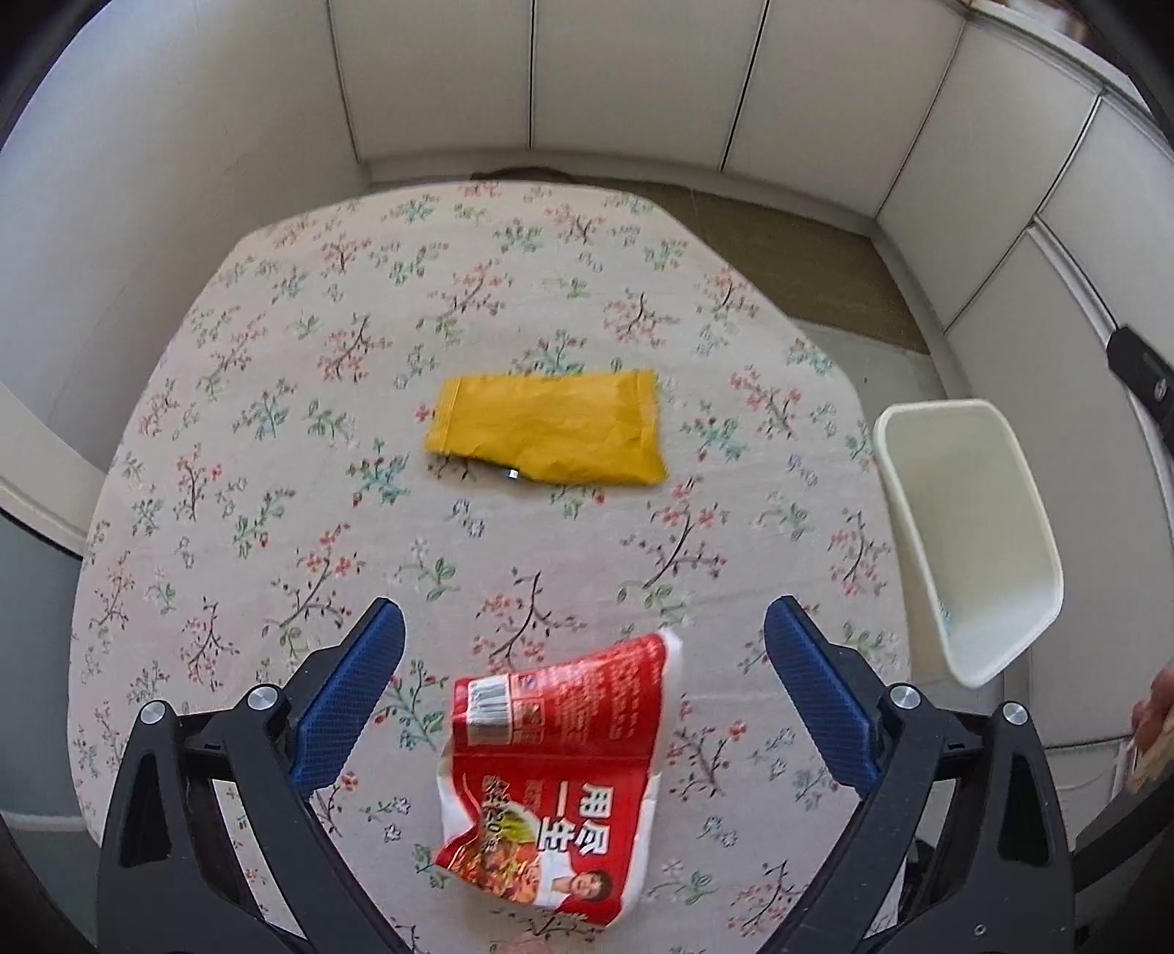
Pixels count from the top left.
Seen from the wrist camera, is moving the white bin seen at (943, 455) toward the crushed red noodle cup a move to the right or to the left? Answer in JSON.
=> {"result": "left"}
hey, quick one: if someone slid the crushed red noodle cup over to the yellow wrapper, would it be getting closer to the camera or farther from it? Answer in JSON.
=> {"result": "farther"}
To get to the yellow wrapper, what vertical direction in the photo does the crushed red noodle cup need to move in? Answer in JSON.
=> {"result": "up"}
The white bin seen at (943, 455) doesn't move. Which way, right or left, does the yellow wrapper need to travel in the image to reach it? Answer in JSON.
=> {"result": "right"}
